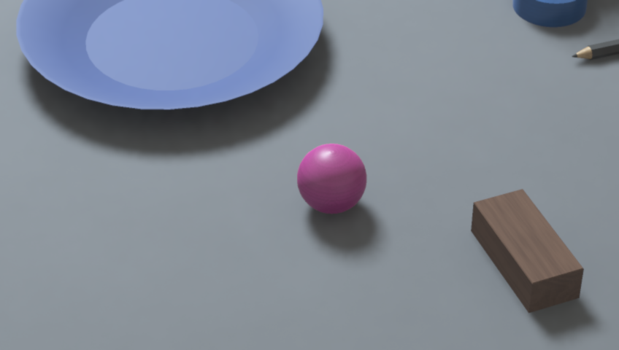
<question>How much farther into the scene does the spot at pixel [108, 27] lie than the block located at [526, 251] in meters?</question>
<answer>Roughly 0.190 m farther from the camera.</answer>
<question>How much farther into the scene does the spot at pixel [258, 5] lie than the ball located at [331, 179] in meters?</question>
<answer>Roughly 0.174 m farther from the camera.</answer>
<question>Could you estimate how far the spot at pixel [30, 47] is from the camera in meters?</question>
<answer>It's roughly 0.981 m from the lens.</answer>
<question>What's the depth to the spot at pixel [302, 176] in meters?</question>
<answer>Close to 0.875 m.</answer>
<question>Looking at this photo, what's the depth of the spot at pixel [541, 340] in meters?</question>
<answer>It's 0.817 m away.</answer>
